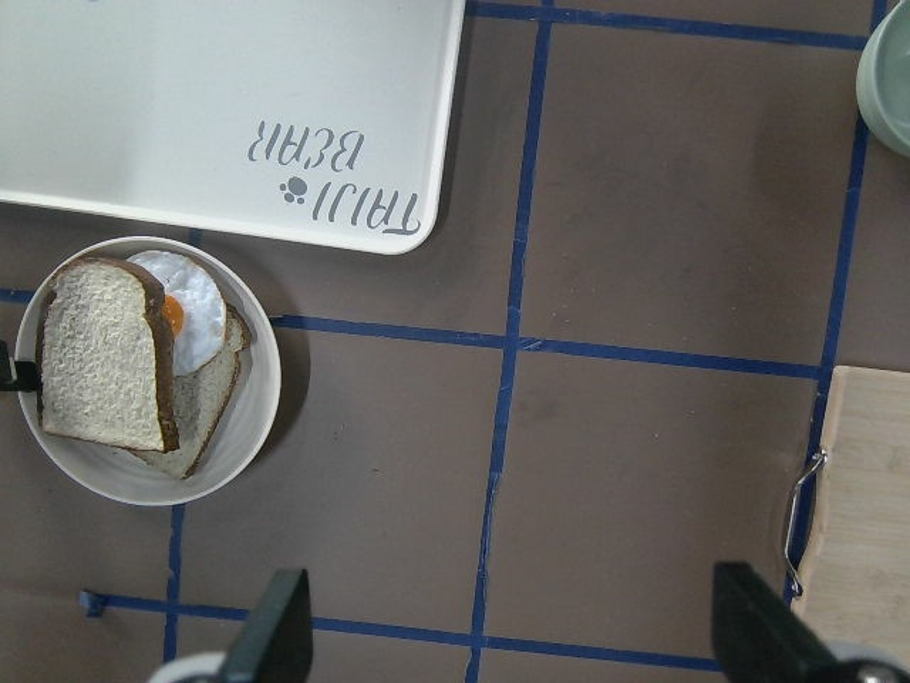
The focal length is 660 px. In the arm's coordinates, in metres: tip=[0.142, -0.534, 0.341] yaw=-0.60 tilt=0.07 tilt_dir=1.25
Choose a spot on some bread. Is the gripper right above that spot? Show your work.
Bread: pixel (105, 340)
Going straight down, the gripper lands at: (486, 402)
Gap right in the image ≈ -0.268 m
Gap up in the image ≈ 0.054 m
Image right, in the arm's axes = (cos(yaw), sin(yaw)) = (cos(-0.60), sin(-0.60)) = (0.825, -0.565)
Image up, in the arm's axes = (-sin(yaw), cos(yaw)) = (0.565, 0.825)
Move = gap right × image right + gap up × image up = -0.268 × (0.825, -0.565) + 0.054 × (0.565, 0.825) = (-0.191, 0.196) m
Goal = tip + move = (0.142, -0.534) + (-0.191, 0.196) = (-0.049, -0.338) m
Length of the move = √((-0.191)² + 0.196²) = 0.274 m
Lined up (within 0.02 m)? 0.274 ≥ 0.02, so no
